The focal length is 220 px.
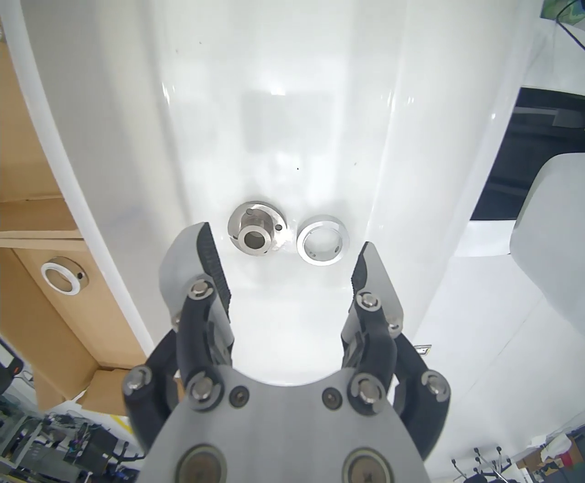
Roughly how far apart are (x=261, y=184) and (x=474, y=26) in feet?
0.615

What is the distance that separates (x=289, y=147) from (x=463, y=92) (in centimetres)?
13.5

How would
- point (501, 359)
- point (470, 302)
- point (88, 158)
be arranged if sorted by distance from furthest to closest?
point (501, 359), point (470, 302), point (88, 158)

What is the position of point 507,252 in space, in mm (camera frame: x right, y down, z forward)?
(662, 22, 611)

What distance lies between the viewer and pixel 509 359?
151.4cm

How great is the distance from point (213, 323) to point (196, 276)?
23 mm

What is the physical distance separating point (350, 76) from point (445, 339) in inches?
67.61

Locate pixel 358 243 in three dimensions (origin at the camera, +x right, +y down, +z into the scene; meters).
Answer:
(0.074, -0.001, 0.218)

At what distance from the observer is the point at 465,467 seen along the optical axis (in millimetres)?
2541

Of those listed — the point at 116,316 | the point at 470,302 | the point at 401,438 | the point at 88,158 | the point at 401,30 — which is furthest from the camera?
the point at 470,302

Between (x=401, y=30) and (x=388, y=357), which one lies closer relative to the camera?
(x=388, y=357)

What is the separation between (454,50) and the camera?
137 millimetres

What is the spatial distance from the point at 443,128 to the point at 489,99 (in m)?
0.038

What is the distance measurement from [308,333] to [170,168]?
0.249 metres

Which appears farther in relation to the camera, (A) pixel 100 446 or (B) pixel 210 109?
(A) pixel 100 446

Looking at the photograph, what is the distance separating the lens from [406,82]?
149 mm

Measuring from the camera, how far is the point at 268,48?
141 mm

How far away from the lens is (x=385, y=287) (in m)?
0.097

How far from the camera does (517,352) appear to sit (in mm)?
1472

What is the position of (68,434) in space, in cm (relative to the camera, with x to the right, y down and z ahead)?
(-279.3, 244.8, 244.9)

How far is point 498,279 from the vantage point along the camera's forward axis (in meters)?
1.078

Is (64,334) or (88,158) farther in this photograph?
(64,334)

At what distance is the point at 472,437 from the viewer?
2.375 meters
